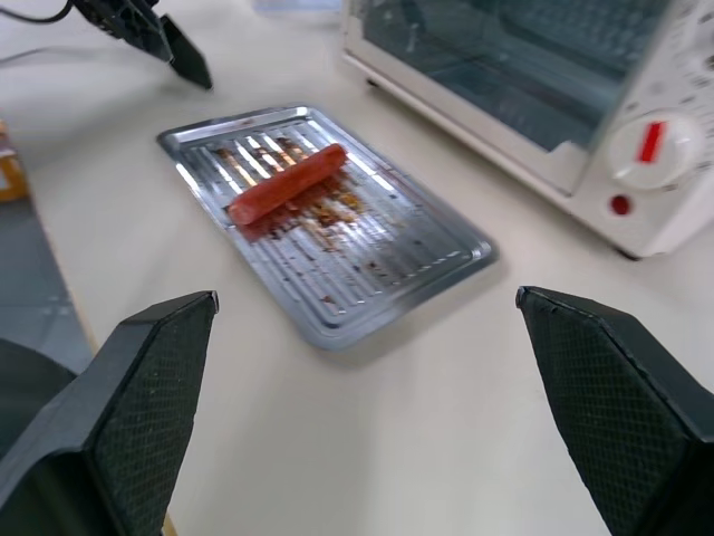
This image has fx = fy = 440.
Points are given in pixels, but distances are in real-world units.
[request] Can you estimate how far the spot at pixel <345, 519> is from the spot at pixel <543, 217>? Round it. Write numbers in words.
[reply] twenty-five centimetres
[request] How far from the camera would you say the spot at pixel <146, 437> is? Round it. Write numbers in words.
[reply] seven centimetres
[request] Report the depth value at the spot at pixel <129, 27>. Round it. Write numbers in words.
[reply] thirty-five centimetres
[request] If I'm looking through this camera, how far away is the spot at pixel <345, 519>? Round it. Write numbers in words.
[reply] eighteen centimetres
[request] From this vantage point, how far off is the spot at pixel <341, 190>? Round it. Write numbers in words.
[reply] thirty-two centimetres
